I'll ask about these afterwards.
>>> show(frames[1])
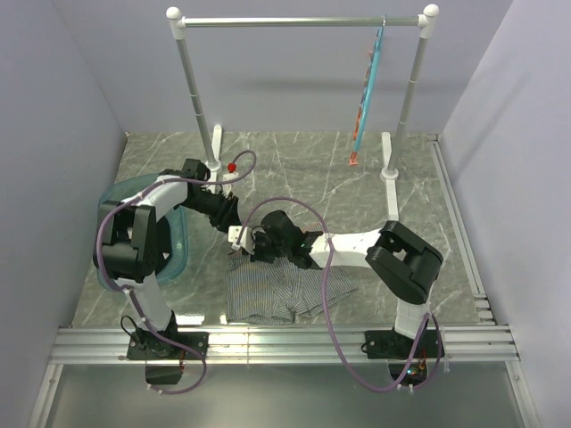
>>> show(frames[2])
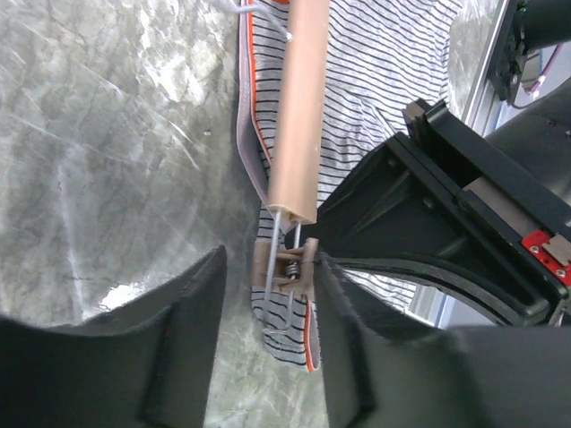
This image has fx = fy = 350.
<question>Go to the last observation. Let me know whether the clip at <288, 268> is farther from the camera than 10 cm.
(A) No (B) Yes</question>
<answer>B</answer>
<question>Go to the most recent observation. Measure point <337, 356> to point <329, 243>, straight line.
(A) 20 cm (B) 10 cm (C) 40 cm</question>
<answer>B</answer>
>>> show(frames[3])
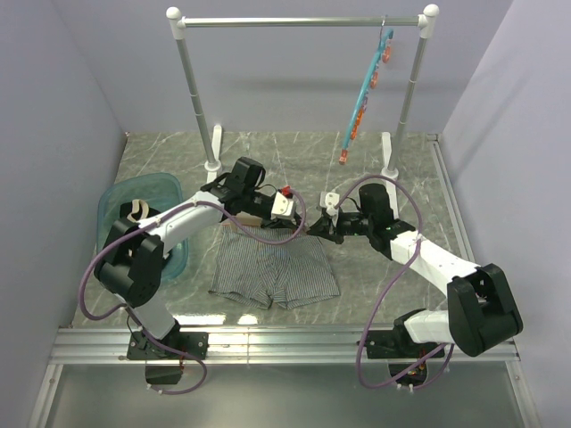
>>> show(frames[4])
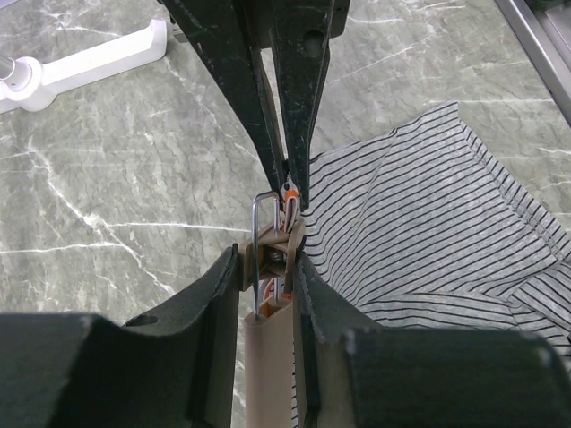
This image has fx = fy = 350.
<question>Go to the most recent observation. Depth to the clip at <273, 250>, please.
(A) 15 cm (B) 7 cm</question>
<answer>A</answer>
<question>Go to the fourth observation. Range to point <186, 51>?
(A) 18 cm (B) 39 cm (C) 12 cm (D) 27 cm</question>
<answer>B</answer>
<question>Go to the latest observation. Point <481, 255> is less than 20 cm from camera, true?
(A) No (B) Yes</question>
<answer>A</answer>
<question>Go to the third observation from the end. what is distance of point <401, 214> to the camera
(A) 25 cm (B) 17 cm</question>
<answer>B</answer>
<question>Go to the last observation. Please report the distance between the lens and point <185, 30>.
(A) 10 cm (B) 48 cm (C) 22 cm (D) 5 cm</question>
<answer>A</answer>
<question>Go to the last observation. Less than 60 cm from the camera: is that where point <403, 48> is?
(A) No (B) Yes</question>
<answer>B</answer>
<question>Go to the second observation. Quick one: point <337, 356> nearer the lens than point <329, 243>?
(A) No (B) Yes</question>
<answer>B</answer>
